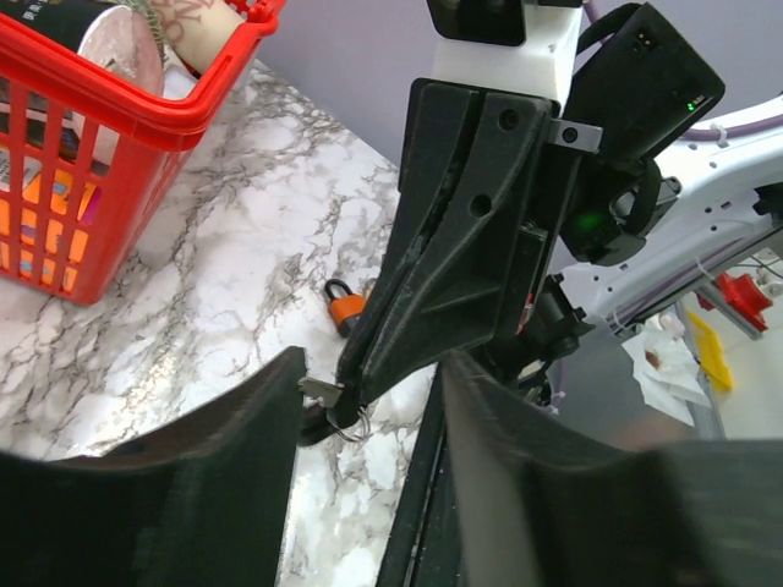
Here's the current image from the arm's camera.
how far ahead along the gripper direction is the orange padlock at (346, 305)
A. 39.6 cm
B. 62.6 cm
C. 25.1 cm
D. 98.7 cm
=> C.
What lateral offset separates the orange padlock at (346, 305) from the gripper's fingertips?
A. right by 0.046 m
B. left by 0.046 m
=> B.
